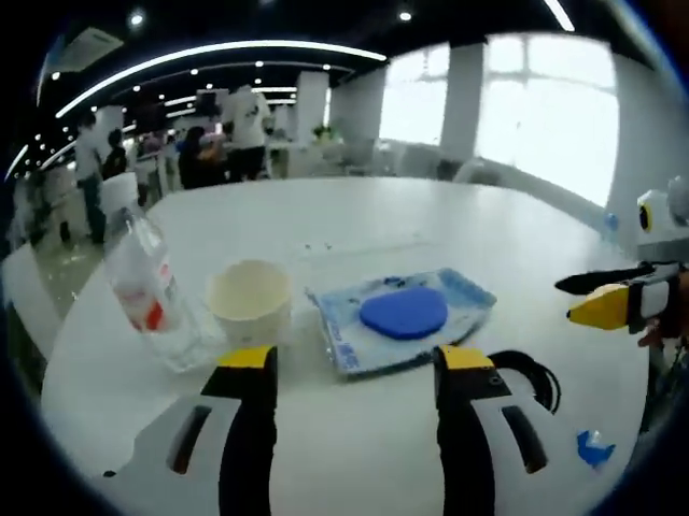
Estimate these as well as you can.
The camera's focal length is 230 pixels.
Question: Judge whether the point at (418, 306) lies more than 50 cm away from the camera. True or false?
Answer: false

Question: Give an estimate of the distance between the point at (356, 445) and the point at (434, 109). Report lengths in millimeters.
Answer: Looks like 3552 mm.

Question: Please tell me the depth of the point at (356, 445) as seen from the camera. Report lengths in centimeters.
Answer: I'd estimate 12.3 cm.

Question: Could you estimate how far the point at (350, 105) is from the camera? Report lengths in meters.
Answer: I'd estimate 4.743 m.

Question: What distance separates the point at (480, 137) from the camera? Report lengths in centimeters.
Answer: Somewhere near 215.3 cm.

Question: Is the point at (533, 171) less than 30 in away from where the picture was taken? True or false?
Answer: false

